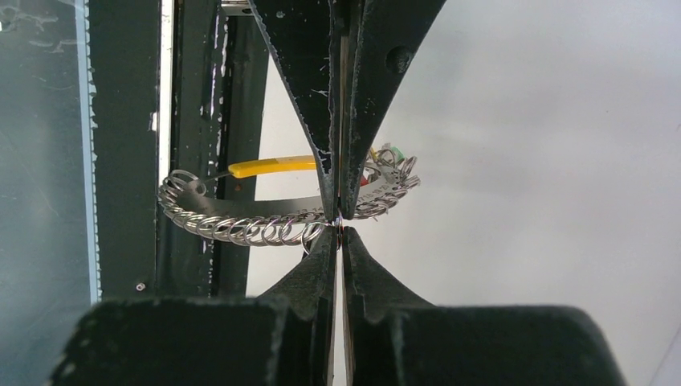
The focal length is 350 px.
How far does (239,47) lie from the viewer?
0.338m

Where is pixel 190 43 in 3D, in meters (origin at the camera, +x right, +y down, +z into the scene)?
(-0.145, -0.142, 0.326)

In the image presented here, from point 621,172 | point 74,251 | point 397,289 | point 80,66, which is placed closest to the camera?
point 397,289

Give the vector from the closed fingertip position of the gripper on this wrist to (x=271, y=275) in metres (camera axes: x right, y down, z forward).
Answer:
(-0.085, 0.083, 0.270)

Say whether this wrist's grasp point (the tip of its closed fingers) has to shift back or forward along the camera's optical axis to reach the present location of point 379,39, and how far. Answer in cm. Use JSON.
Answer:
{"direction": "back", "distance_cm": 5.7}

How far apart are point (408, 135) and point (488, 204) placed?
0.145 metres

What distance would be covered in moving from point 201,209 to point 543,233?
1.490 ft

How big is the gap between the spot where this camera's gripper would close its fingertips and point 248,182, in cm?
25.5

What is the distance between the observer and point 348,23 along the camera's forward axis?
0.303 feet

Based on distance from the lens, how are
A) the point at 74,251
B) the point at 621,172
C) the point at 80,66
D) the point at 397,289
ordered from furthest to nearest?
the point at 621,172, the point at 74,251, the point at 80,66, the point at 397,289

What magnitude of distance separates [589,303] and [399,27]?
1.978ft

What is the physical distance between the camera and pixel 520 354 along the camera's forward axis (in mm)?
31

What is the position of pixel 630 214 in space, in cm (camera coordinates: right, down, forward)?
(40.4, 3.0, 48.2)

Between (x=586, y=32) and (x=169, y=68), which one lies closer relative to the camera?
(x=169, y=68)

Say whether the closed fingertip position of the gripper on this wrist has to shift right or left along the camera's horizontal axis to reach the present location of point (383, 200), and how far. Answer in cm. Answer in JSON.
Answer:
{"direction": "right", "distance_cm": 2.3}

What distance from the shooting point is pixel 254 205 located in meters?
0.174

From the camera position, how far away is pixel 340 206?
150 millimetres

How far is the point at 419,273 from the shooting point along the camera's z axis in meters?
0.455

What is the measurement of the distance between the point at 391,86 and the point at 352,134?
21 mm

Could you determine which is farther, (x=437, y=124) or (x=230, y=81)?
(x=437, y=124)

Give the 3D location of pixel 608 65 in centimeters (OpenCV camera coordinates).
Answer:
(31.4, -15.1, 40.5)

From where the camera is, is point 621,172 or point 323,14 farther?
point 621,172

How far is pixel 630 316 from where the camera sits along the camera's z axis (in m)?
0.546

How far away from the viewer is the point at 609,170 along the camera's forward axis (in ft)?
1.484

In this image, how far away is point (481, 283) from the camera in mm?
476

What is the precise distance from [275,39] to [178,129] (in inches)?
11.84

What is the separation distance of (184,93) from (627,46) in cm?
50.0
